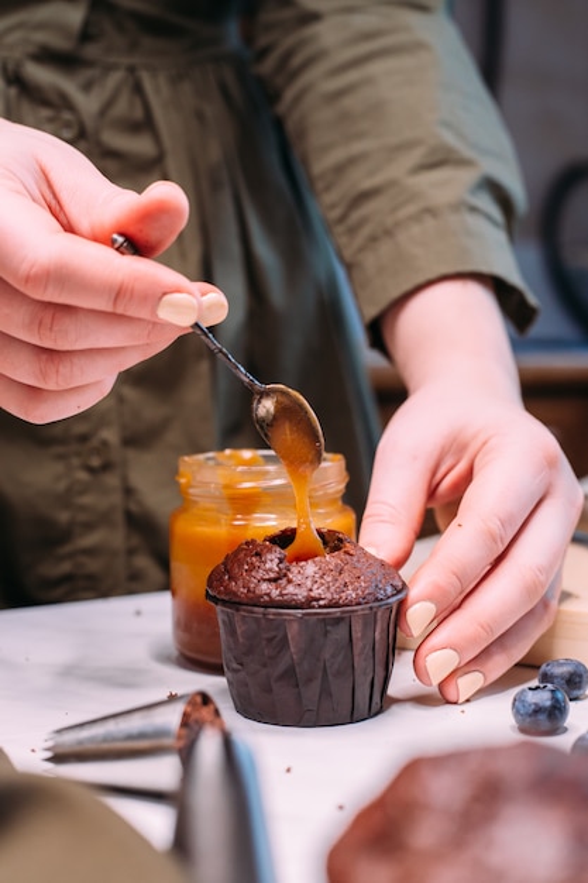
Tell me how far it is between the chocolate muffin at <306, 629> and the glass jar at <231, 521>. No need to be exact. Don't use digits. -> Seven centimetres.
How much is the width of the glass jar? No need to be exact. Don't use digits. -> Seven centimetres.
Could a parallel gripper set to 3.9 centimetres close around the chocolate muffin at <306, 629>? Return a boolean. -> False
For the blueberry at <540, 710>, is its width over 3 centimetres? Return a boolean. -> False
